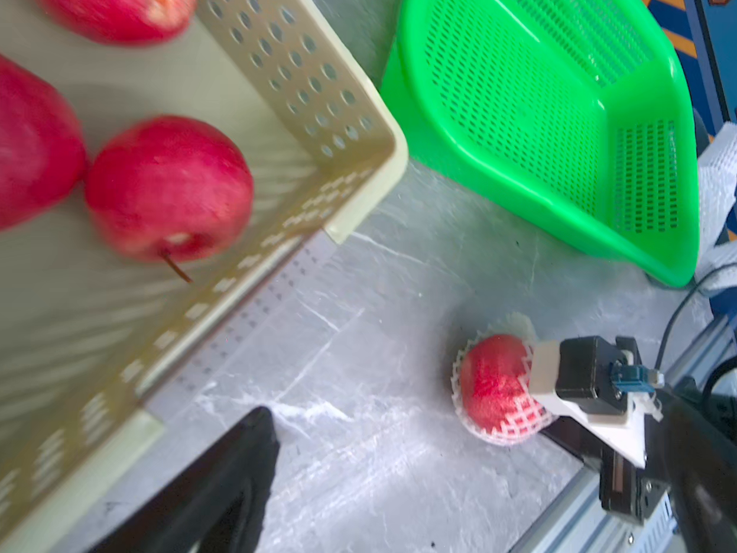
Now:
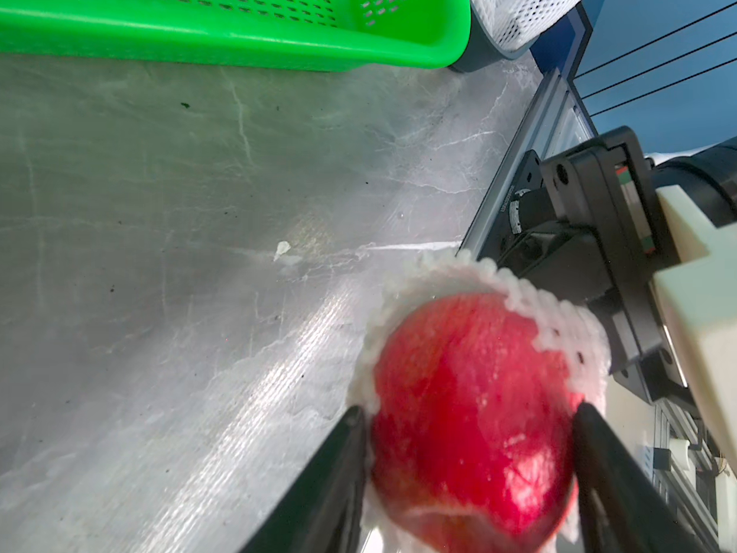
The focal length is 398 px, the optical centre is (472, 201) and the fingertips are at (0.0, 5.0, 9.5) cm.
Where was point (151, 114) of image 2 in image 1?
[504, 241]
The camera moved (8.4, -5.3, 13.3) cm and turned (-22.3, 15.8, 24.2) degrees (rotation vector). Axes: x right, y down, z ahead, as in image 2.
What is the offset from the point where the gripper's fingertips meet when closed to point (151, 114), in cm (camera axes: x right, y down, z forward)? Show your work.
In image 1: (504, 241)
Lens distortion: small
Corrected for the turn = (504, 241) rotated by (22.3, -15.8, -24.2) degrees = (374, 92)
Parallax in x = 374 - 151 = 223 px
Pixels from centre = 374 - 472 = -98 px
Depth = (focal length * move right - pixels from centre * move ahead) / parallax = (398 * 8.4 - (-98) * 13.3) / 223 = (3343.2 - (-1303.4)) / 223 = 4646.6 / 223 = 20.8 cm
Right of the camera ~ -16.8 cm
Down from the camera ~ -4.3 cm
Offset = (right, down, depth) - fingertips = (-16.8, -4.3, 20.8) - (0.0, 5.0, 9.5) = (-16.8, -9.3, 11.3) cm
Between the fingers? no
